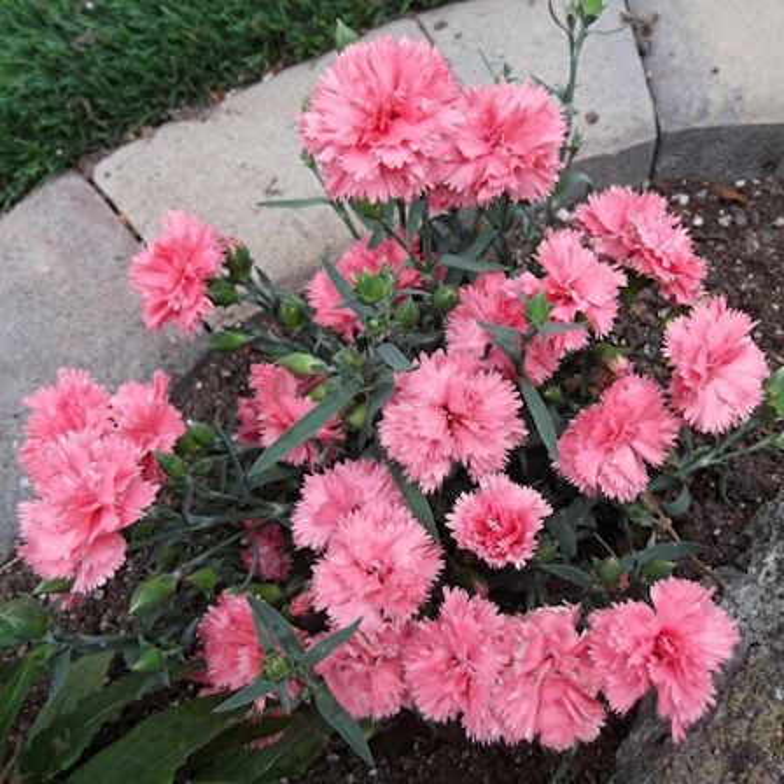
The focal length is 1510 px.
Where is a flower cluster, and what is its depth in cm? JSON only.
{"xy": [91, 471], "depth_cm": 53.5}
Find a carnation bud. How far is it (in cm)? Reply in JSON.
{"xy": [303, 364], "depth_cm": 56.1}
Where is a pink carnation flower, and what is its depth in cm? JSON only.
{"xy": [664, 651], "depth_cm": 52.0}
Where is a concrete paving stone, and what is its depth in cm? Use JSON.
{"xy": [238, 174], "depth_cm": 83.3}
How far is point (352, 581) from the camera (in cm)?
53.4
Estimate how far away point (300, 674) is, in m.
0.54
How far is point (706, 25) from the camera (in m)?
0.82
